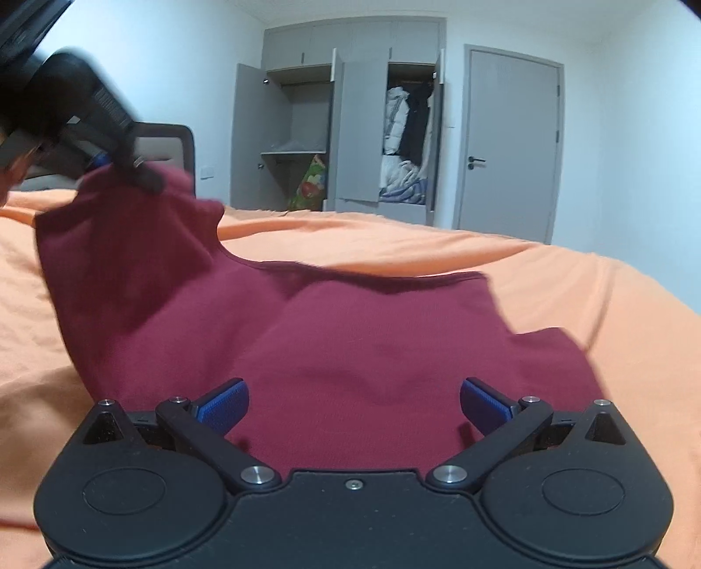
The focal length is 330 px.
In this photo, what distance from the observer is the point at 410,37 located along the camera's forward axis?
199.7 cm

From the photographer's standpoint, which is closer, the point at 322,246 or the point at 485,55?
the point at 322,246

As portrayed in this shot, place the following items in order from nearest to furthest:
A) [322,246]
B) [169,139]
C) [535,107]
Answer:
[322,246], [169,139], [535,107]

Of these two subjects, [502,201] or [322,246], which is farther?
[502,201]

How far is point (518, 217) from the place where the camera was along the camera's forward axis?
2.386m

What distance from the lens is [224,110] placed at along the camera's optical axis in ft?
7.033

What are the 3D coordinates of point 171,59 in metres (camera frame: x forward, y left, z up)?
(1.471, 1.236, 1.640)

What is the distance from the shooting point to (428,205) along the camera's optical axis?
246.2cm

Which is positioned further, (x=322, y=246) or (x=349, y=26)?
(x=349, y=26)

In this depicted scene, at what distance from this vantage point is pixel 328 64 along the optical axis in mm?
2258

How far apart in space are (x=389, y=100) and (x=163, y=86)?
1.818 metres

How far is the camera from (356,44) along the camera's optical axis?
83.58 inches

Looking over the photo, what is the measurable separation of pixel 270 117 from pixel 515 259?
296.0 centimetres

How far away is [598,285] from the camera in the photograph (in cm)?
43.1

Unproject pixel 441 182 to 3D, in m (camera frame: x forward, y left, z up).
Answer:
(2.457, -0.688, 0.979)

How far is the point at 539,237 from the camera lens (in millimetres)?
2391

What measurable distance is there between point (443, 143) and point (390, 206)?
69.0 cm

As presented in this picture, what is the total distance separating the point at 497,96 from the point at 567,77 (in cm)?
69.4

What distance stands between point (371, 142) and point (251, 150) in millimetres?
1075

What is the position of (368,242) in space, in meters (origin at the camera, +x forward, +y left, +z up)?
(0.567, -0.021, 0.107)

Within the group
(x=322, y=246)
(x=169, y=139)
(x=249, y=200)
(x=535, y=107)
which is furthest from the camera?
(x=249, y=200)

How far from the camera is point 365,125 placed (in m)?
2.389

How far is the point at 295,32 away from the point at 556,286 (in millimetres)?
3103
